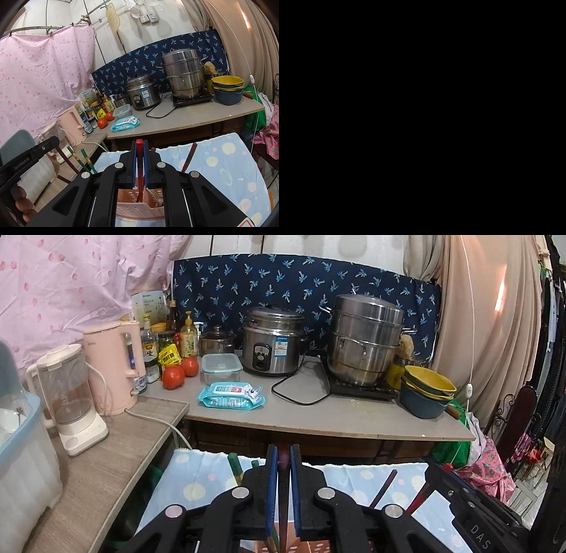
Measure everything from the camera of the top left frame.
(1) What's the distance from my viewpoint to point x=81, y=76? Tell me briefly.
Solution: Somewhere near 0.974 m.
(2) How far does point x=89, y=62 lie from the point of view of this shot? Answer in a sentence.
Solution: I'd estimate 1.034 m.
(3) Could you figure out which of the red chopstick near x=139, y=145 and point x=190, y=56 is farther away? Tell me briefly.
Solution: Probably point x=190, y=56.
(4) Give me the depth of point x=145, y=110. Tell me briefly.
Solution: Looks like 0.859 m.
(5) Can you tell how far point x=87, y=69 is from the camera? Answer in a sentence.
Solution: Point x=87, y=69 sits about 1.026 m away.
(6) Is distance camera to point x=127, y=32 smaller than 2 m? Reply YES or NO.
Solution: YES
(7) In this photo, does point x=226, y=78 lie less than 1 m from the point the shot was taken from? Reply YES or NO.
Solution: YES
